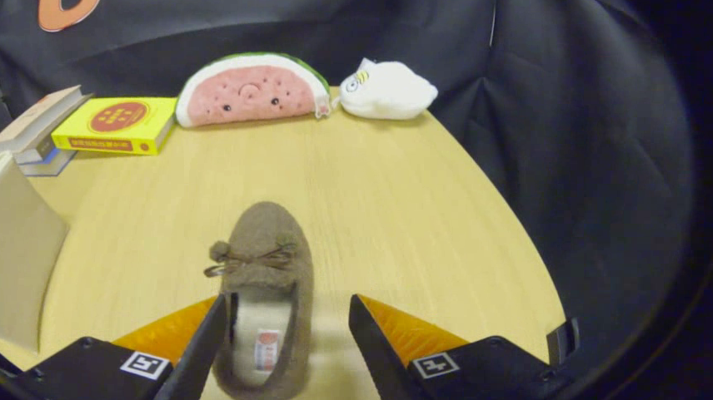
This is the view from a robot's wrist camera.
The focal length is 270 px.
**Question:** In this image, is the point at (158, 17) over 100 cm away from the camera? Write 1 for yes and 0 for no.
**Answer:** 0

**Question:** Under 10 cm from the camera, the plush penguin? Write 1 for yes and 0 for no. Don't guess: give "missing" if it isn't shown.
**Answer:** missing

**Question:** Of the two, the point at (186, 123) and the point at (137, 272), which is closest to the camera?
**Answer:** The point at (137, 272).

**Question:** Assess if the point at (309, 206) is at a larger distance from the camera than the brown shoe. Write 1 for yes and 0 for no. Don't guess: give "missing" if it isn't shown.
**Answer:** 1

